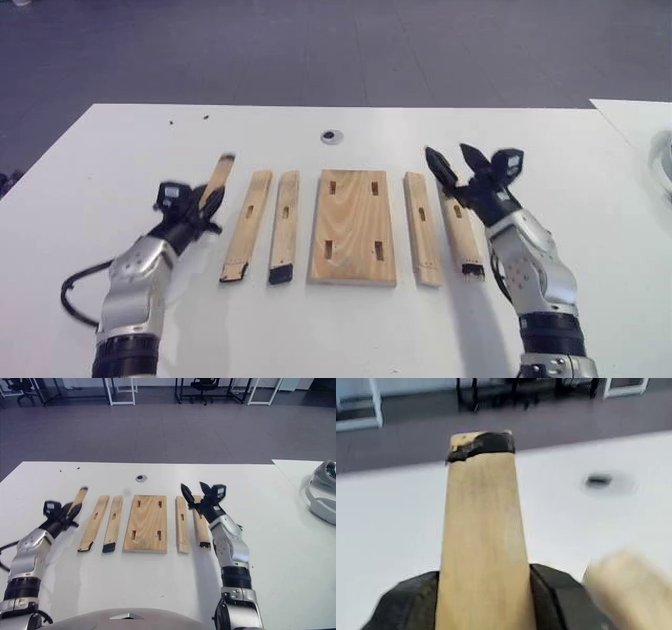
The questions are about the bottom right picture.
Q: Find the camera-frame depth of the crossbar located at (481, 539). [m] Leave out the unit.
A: 0.103
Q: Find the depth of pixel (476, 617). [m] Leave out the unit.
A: 0.080
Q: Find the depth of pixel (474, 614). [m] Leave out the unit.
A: 0.081
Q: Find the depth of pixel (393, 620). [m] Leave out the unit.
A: 0.062
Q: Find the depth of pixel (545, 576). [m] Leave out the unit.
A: 0.085
